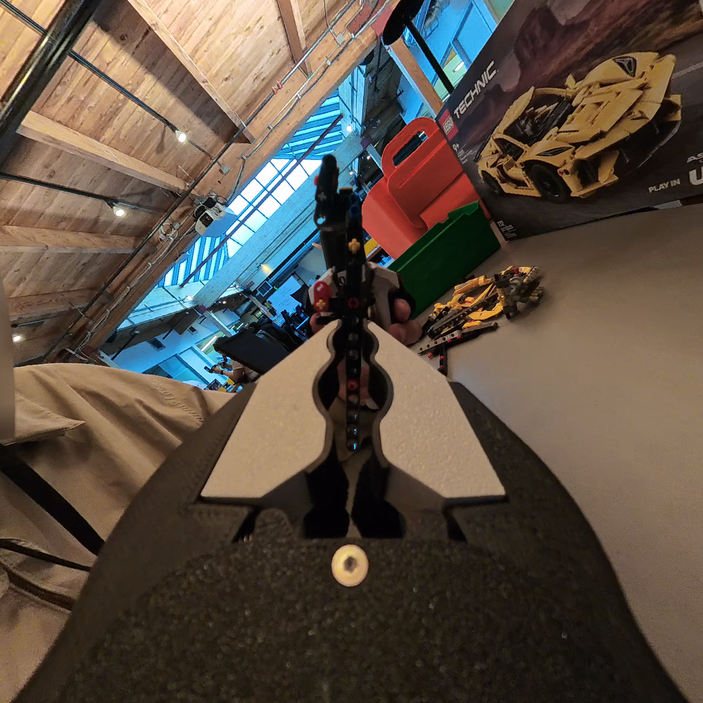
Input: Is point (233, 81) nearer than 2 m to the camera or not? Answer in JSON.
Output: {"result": false}
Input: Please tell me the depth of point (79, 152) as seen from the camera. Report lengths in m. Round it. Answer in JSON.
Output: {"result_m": 2.8}
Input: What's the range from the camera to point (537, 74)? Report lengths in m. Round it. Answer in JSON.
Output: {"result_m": 0.3}
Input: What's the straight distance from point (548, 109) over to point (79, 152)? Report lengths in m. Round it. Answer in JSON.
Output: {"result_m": 4.0}
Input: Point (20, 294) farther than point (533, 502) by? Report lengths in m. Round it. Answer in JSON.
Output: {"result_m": 3.9}
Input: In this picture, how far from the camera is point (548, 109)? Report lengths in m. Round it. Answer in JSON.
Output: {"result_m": 0.4}
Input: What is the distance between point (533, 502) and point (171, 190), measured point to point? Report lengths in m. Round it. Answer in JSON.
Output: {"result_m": 5.4}
